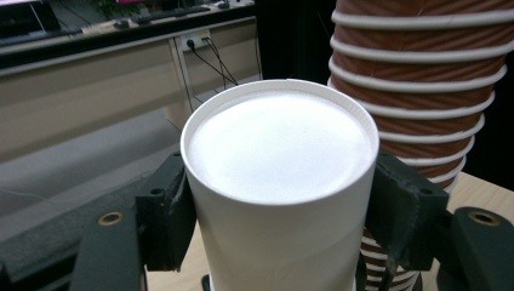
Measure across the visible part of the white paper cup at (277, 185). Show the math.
Real size ≈ 4.8 cm
Edge pixels: (190, 185), (370, 185)
Size in pixels = 370 − 190 = 180 px
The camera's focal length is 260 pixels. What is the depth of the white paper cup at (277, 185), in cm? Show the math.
Depth = focal length × real size / size in pixels = 260 × 4.8 / 180 = 6.9 cm
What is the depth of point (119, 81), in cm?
124.8
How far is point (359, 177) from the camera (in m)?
0.064
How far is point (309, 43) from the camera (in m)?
1.159
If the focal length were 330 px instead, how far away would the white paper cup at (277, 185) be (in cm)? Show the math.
Depth = focal length × real size / size in pixels = 330 × 4.8 / 180 = 8.8 cm
